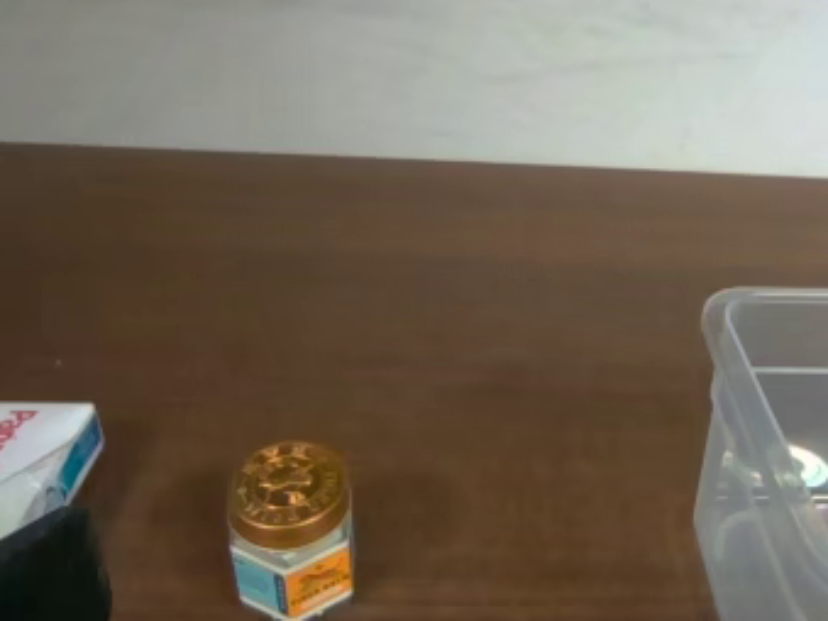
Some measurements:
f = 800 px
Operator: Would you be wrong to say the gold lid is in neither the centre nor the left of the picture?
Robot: yes
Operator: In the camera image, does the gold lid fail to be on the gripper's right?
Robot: yes
